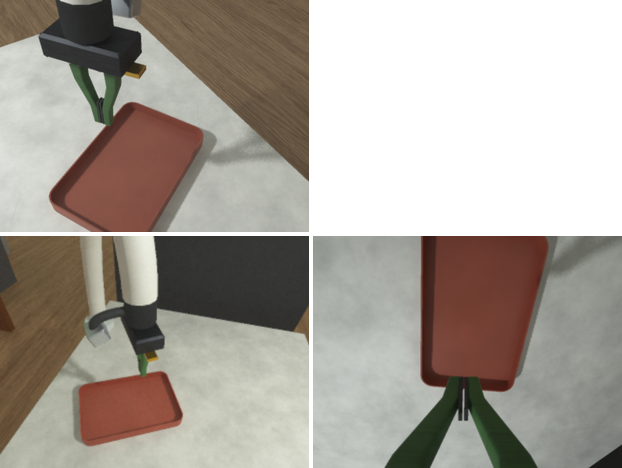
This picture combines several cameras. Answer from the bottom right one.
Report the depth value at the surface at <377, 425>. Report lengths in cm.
30

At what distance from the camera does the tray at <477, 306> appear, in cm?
22

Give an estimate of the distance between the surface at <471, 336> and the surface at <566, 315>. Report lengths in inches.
6

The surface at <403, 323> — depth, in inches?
9

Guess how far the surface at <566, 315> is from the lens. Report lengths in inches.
9

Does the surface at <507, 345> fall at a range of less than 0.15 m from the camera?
No.

